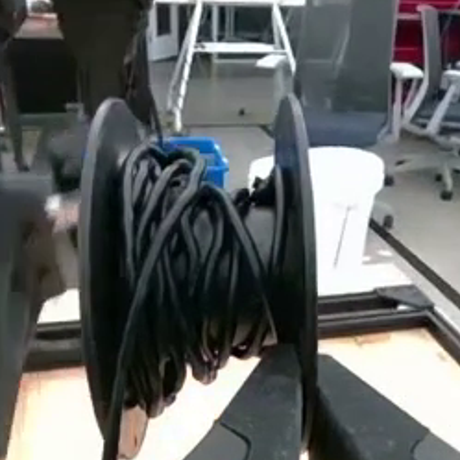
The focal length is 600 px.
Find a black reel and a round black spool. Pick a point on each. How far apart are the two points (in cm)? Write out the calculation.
Black reel: pixel (172, 254), depth ≈ 11.3 cm
Round black spool: pixel (115, 137), depth ≈ 11.8 cm
Difference in the image plane ≈ 2.6 cm
Depth difference = 11.8 − 11.3 = 0.5 cm
Distance = √(difference in the image plane² + depth difference²) = √(2.6² + 0.5²) = 2.6 cm
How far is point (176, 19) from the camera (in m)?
4.532
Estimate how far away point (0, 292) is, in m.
0.181
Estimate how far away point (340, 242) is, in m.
1.942
